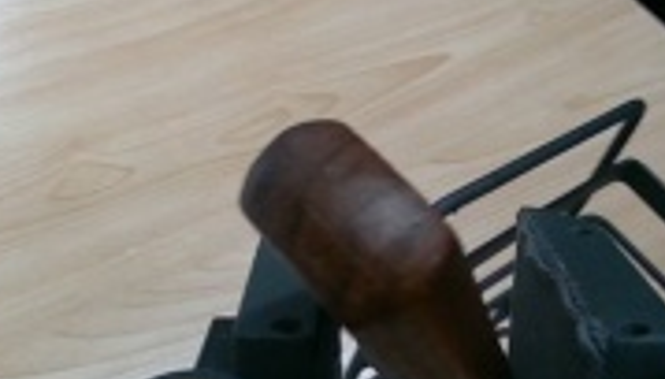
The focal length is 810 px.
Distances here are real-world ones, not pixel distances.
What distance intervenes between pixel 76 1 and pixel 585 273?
0.32m

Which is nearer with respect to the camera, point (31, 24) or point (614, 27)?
point (31, 24)

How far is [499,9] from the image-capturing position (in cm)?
44.2

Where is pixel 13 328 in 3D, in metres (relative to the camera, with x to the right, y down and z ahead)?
(-0.102, 0.045, 0.259)

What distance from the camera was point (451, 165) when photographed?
1.164 feet

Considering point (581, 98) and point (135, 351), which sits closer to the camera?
point (135, 351)

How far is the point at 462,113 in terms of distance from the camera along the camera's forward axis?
0.38 meters

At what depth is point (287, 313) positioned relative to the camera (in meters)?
0.09

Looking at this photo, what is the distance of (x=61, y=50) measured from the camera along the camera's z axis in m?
0.35

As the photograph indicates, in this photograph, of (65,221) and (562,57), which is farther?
(562,57)

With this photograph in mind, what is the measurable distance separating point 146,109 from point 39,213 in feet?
0.22

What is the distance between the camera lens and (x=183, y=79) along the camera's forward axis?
352mm

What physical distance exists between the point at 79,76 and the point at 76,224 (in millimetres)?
77

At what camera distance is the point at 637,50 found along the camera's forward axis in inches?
17.67

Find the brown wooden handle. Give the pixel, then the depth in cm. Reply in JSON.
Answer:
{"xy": [377, 265], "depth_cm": 7.4}

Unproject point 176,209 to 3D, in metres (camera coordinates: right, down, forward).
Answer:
(-0.057, 0.008, 0.305)

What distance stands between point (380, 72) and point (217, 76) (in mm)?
77

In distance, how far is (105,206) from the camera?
0.30 metres
